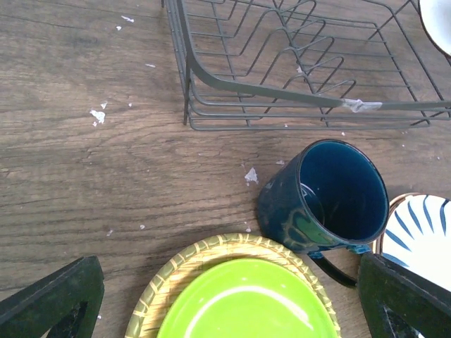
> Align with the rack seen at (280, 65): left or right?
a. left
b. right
b. right
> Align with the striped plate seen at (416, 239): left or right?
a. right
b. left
a. right
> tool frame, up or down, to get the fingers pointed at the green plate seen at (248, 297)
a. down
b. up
a. down
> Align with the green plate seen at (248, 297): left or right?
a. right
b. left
a. right
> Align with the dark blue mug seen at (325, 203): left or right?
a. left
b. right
b. right
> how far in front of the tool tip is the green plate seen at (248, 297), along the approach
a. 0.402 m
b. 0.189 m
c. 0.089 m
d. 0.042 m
c. 0.089 m
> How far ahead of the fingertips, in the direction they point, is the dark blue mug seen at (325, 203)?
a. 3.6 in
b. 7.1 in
b. 7.1 in
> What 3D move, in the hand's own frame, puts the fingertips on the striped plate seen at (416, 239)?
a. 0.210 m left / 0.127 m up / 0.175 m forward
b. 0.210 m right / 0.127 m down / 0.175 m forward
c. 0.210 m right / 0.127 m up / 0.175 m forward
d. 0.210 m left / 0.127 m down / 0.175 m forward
b. 0.210 m right / 0.127 m down / 0.175 m forward
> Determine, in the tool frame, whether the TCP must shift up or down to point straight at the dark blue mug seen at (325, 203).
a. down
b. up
a. down
